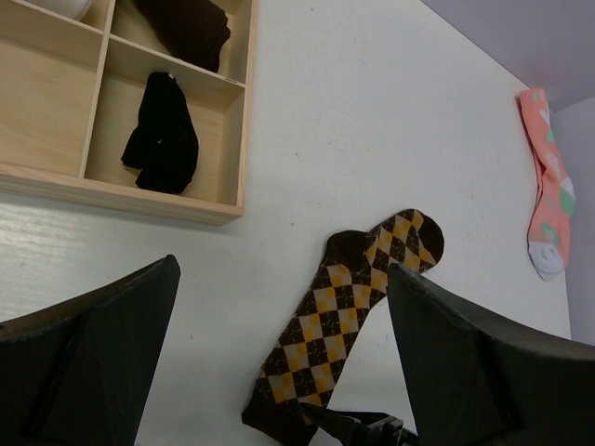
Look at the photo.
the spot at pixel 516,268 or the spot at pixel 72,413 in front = The spot at pixel 72,413.
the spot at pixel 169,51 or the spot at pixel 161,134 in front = The spot at pixel 161,134.
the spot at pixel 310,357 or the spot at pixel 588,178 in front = The spot at pixel 310,357.
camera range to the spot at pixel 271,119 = 374 mm.
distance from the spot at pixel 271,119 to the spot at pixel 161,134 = 134 mm.
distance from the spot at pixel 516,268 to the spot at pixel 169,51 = 584 mm.
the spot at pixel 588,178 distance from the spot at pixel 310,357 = 708 mm.
